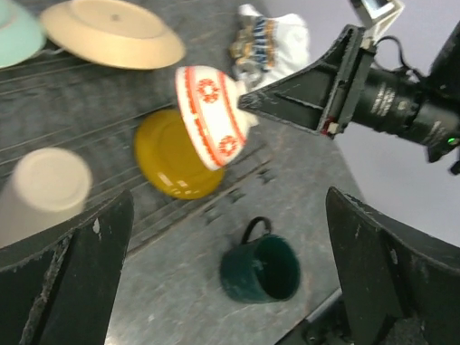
Suppose the image is cut in two down the middle and only the right piece is saved. Is the tan plate at column 108, row 31 in the saved piece?
no
If the tan plate at column 108, row 31 were pushed sideways toward the image's nearest edge, would it go right or left?
left
